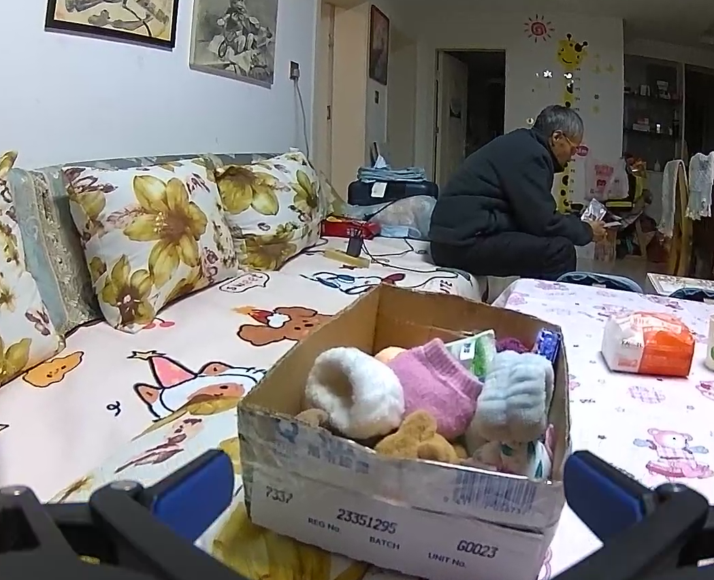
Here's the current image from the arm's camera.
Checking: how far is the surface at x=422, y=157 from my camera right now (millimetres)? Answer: roughly 4271 millimetres
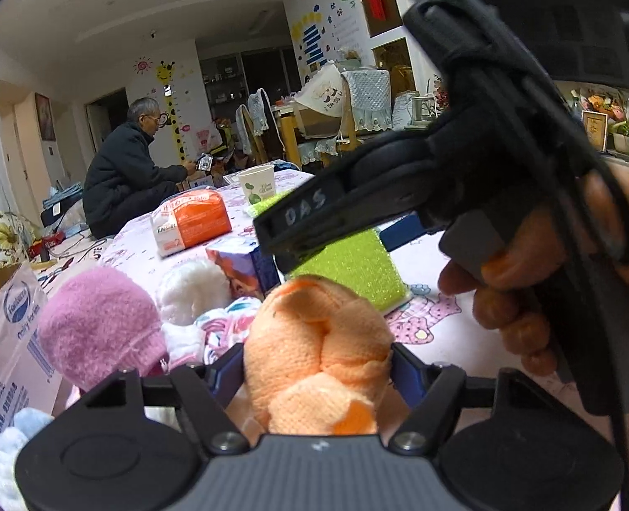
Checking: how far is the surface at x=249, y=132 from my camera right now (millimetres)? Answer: roughly 2365 millimetres
